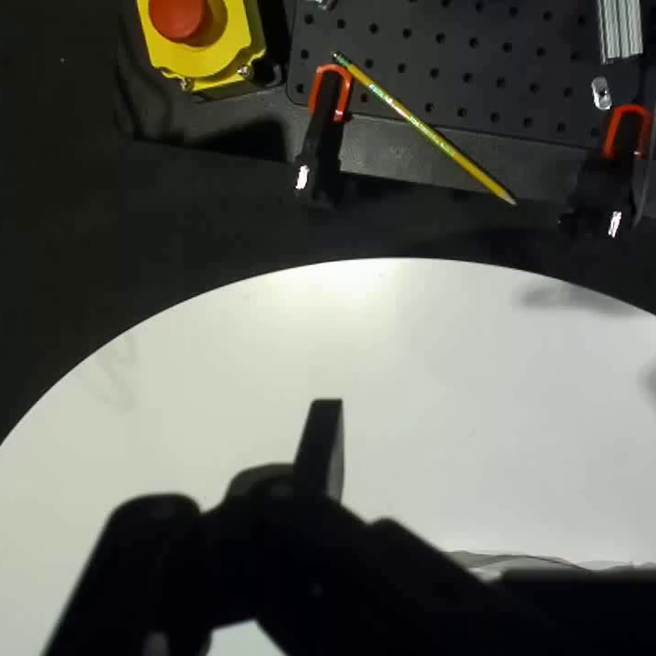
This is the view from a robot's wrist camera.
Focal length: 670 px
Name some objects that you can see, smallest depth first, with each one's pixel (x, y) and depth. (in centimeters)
1. small metal part: [600, 90]; 50.4 cm
2. black clamp: [602, 205]; 50.9 cm
3. black clamp: [318, 177]; 51.9 cm

